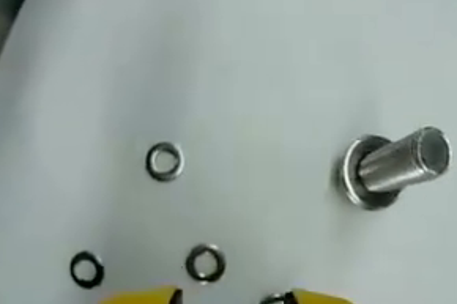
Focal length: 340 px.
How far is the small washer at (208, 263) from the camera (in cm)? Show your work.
Actual size ~ 1.9 cm
Edges: (185, 263), (224, 263)
Apparent size = 224 - 185 = 39 px
Depth = focal length * actual size / apparent size = 340 * 1.9 / 39 = 16.6 cm
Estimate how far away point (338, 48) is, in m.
0.181
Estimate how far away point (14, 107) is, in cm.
17.1
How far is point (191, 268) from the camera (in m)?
0.152
